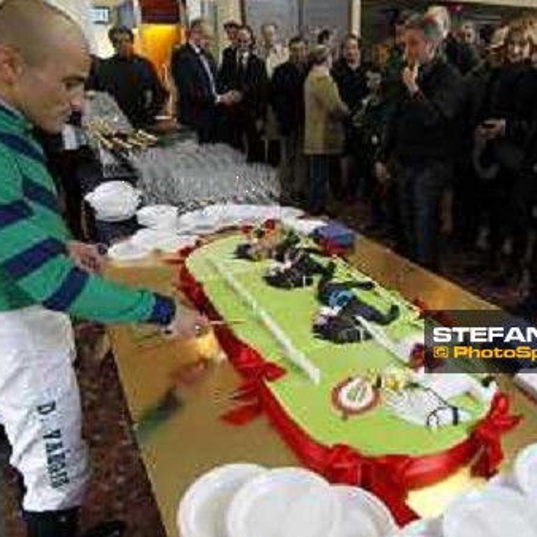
width of the miniature horse figurine on cake located at (347, 310) in scene = 0.17 m
farther from lens, the miniature horse figurine on cake located at (347, 310) or the white plate located at (501, 528) = the miniature horse figurine on cake
